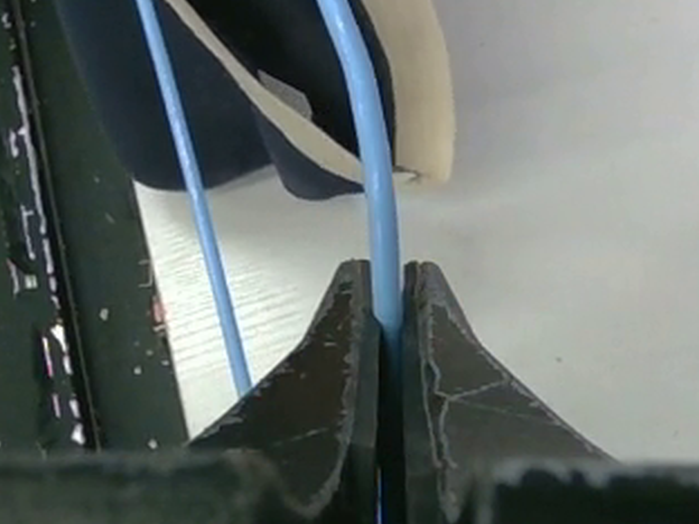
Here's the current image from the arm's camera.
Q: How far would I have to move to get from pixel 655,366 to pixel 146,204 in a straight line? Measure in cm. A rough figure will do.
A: 26 cm
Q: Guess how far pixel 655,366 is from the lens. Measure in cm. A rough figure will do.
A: 45 cm
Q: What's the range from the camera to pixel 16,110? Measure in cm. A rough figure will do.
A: 51 cm
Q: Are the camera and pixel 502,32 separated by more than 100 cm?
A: no
